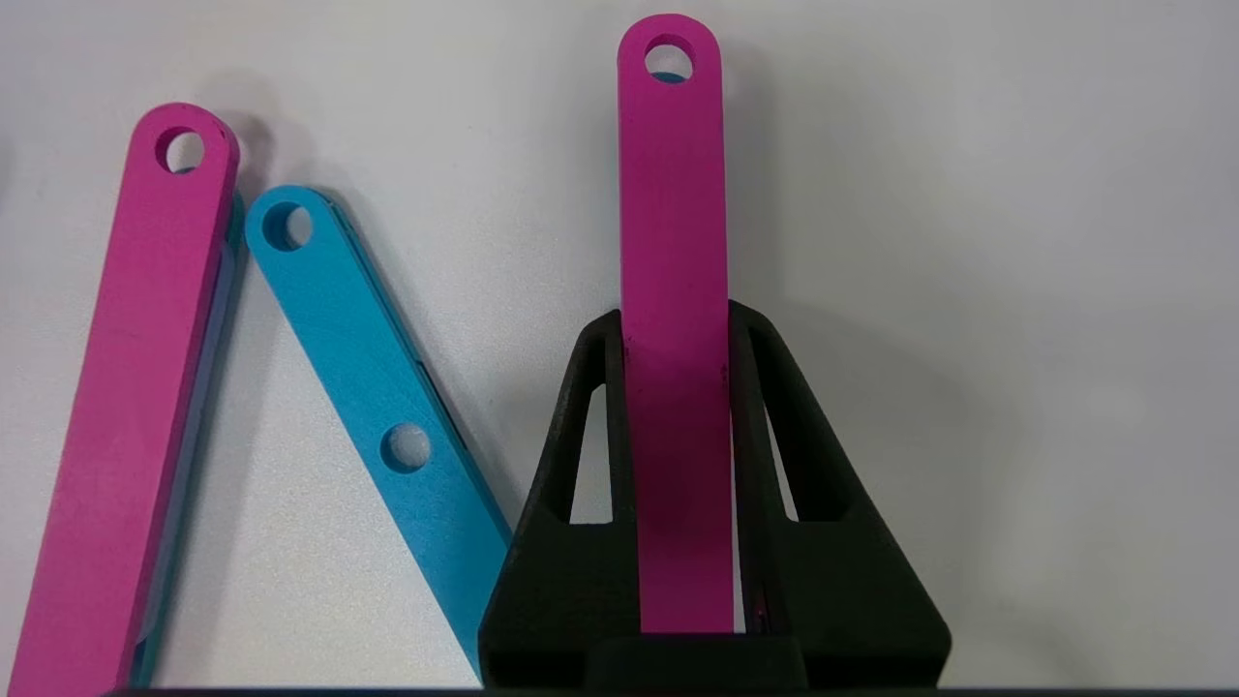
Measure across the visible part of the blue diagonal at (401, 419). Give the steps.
Actual size ~ 1.9 cm
Edge pixels: (354, 444), (441, 398)
Size in pixels = sqrt((441 - 354)**2 + (444 - 398)**2) = 98 px
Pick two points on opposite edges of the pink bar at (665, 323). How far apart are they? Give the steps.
Actual size ~ 2.0 cm
Edge pixels: (621, 324), (728, 322)
Size in pixels = sqrt((728 - 621)**2 + (324 - 322)**2) = 107 px
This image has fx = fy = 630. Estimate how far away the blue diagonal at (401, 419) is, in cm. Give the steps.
Distance = focal length * actual size / size in pixels = 630 * 1.9 / 98 = 12.2 cm
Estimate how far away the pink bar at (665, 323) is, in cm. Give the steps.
Distance = focal length * actual size / size in pixels = 630 * 2.0 / 107 = 11.8 cm
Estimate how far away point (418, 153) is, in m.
0.134
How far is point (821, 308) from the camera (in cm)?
13.3
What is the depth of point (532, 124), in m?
0.134
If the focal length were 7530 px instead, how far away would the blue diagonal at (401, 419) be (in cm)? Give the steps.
Distance = focal length * actual size / size in pixels = 7530 * 1.9 / 98 = 146.0 cm
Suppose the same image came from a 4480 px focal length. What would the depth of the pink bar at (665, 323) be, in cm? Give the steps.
Distance = focal length * actual size / size in pixels = 4480 * 2.0 / 107 = 83.7 cm
